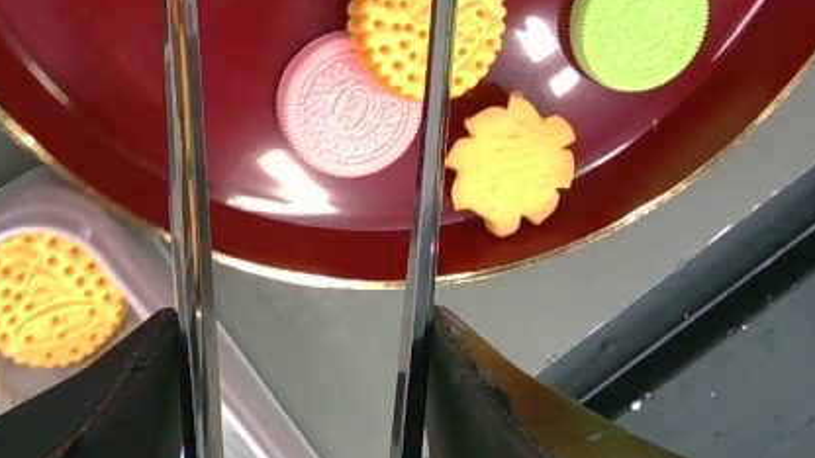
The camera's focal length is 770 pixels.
Measuring sideways from the orange round cookie at (46, 304), which edge of the frame, right or left, could a ruler reach in the shortest distance? left
From the camera's viewpoint, on which side of the pink cookie at (347, 128) is the orange flower cookie at (512, 163) not located: left or right? left
If a visual-servo error is the pink cookie at (347, 128)'s pixel position minus the orange flower cookie at (512, 163)'s, does the x part of that error point right or left? left
